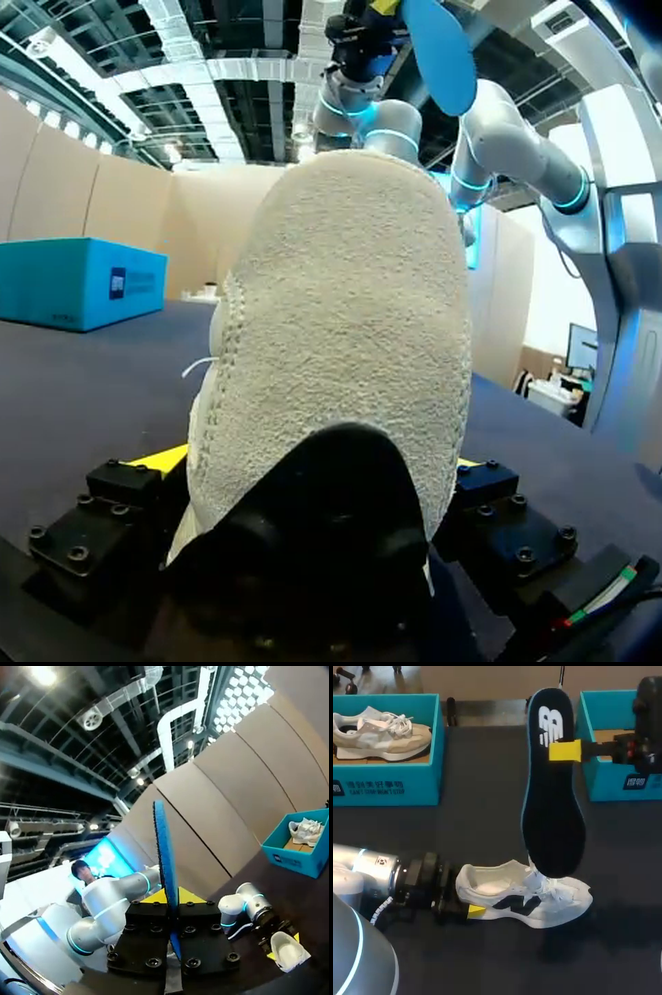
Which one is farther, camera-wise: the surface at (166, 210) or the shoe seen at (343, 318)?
surface at (166, 210)
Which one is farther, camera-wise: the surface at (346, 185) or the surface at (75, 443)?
surface at (75, 443)
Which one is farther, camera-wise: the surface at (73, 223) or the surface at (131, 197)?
surface at (131, 197)
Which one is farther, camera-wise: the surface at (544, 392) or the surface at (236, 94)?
surface at (236, 94)
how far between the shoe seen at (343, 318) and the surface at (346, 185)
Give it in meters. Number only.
0.03
